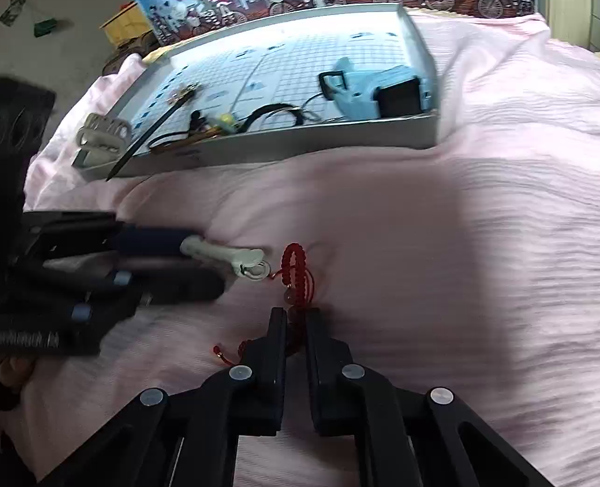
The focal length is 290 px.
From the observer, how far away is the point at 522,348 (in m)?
0.082

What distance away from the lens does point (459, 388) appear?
0.275 ft

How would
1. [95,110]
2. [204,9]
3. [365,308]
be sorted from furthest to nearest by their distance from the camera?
[204,9] > [95,110] > [365,308]

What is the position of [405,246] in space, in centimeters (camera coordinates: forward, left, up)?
(12.5, -4.8, -0.1)

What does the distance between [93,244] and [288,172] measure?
0.126 metres

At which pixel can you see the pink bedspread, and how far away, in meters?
(508, 246), 0.107 meters

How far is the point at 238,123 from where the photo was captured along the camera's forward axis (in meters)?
0.217

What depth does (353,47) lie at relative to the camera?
0.798 feet

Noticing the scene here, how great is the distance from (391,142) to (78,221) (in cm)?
19.6

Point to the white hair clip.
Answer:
(229,256)

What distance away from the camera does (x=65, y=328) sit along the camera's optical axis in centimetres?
6.8

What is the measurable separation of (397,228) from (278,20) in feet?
1.085

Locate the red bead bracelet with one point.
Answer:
[296, 275]

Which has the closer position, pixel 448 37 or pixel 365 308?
pixel 365 308

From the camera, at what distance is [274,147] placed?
16.8 cm

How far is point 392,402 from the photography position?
64 mm

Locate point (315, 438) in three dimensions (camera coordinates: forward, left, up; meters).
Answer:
(0.085, -0.006, -0.069)

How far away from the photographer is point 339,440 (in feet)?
0.272

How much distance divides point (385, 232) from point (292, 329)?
61mm

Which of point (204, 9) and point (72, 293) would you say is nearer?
point (72, 293)
